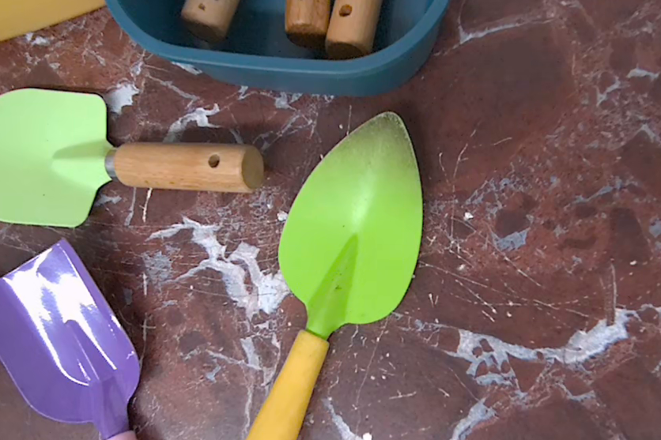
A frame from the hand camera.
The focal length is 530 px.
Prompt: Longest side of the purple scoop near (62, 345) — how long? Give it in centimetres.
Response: close to 10.0 cm

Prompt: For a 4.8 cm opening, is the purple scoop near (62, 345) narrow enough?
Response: nope

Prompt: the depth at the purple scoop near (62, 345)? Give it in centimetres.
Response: The camera is 28.8 cm from the purple scoop near (62, 345).

